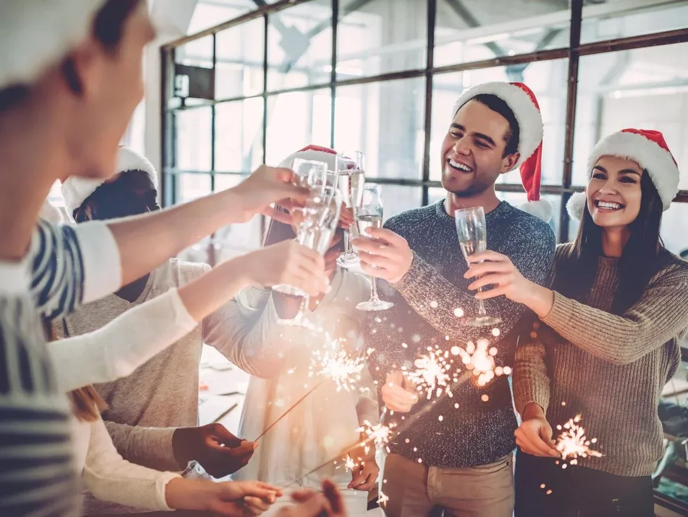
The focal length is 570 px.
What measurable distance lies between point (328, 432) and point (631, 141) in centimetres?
107

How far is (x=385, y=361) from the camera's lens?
4.94 feet

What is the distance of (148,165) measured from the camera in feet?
5.07

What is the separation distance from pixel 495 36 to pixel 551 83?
292 mm

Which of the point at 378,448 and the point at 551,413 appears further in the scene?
the point at 378,448

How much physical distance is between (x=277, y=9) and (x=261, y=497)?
3321mm

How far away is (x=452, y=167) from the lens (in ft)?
4.87

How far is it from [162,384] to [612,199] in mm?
1158

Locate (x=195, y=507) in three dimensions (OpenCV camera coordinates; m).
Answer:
(-0.28, 0.47, 1.08)

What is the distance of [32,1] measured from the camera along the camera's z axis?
53 centimetres

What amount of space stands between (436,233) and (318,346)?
454 millimetres

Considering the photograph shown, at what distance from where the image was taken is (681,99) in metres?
2.06

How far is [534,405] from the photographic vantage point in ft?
4.34

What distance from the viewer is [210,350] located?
3810 millimetres

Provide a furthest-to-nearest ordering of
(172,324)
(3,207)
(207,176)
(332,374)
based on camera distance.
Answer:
(207,176)
(332,374)
(172,324)
(3,207)

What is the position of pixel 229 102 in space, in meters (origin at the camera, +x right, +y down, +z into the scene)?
(-0.87, -1.18, 4.27)

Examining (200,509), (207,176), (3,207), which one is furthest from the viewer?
(207,176)

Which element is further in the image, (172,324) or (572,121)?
(572,121)

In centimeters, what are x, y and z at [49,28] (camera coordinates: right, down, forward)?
(-28, -21, 53)

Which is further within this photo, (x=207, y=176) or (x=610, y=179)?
(x=207, y=176)

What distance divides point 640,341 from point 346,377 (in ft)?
2.46

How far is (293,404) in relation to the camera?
5.17ft

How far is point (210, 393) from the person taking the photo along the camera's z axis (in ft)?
9.62
